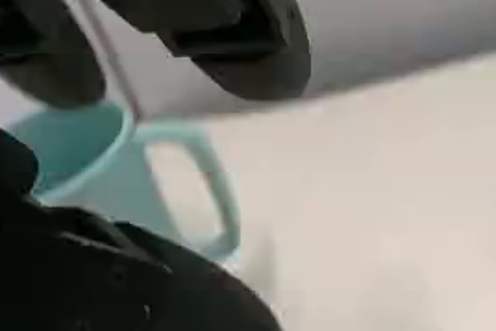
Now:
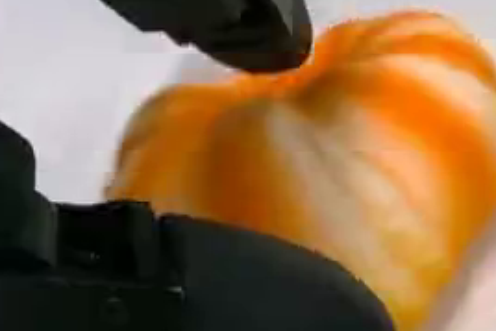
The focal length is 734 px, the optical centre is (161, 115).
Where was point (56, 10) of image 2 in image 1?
out of view
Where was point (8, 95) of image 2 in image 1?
out of view
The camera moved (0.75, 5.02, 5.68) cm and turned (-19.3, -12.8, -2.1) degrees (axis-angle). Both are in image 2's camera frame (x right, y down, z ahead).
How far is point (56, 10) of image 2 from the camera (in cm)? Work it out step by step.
Match in image 1: out of view, so can't triangulate
Estimated depth ≈ 34.4 cm
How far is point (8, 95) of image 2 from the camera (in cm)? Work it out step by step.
Match in image 1: out of view, so can't triangulate
Estimated depth ≈ 31.0 cm
